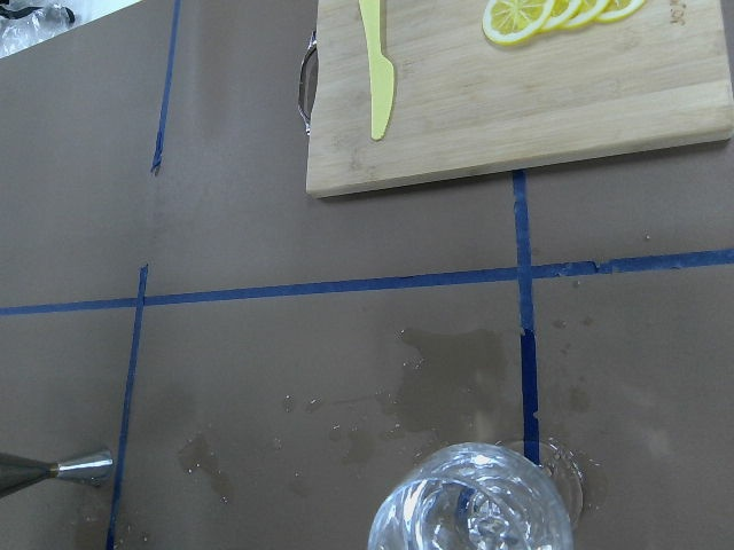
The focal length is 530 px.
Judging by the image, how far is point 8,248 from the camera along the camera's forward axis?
698 millimetres

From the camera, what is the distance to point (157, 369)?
53.7cm

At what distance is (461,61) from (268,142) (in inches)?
8.19

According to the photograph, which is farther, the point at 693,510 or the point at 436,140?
the point at 436,140

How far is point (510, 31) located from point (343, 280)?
0.803 ft

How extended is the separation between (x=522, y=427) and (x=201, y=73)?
50.8cm

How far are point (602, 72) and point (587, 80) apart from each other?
11mm

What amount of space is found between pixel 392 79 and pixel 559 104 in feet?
0.479

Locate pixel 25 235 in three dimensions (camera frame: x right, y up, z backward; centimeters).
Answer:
(-44.5, 4.9, -68.7)

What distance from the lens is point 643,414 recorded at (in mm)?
346

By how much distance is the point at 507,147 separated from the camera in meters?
0.410

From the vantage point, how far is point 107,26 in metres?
0.710

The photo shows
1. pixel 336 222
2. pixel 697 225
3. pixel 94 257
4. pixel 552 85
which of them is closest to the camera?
pixel 697 225

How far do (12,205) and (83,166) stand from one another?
0.141 m

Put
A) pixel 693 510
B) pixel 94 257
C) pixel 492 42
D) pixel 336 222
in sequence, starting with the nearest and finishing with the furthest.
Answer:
pixel 693 510 → pixel 492 42 → pixel 336 222 → pixel 94 257

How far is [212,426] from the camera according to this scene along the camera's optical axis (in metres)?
0.493

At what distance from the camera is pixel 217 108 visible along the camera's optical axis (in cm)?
58.3

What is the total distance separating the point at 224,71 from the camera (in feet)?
1.940

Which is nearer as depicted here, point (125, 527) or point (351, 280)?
point (351, 280)

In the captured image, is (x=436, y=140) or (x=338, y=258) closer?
(x=436, y=140)

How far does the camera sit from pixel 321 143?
488 mm

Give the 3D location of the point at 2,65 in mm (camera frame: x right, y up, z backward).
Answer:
(-563, 320, -812)

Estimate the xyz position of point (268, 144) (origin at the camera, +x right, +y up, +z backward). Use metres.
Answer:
(-0.101, 0.131, -0.539)
